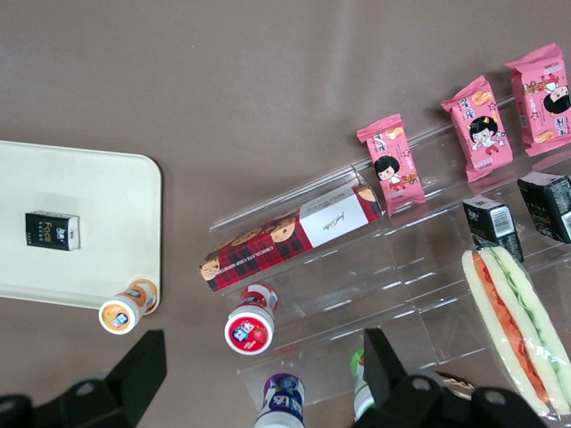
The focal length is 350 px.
Compute the depth of the sandwich at (515, 325) in camera coordinates.

316 millimeters.

Not the pixel distance, the real one: how far is point (83, 414) from point (345, 76)?

481 millimeters.

distance from the sandwich at (515, 325) to point (467, 309)?

226 millimeters.

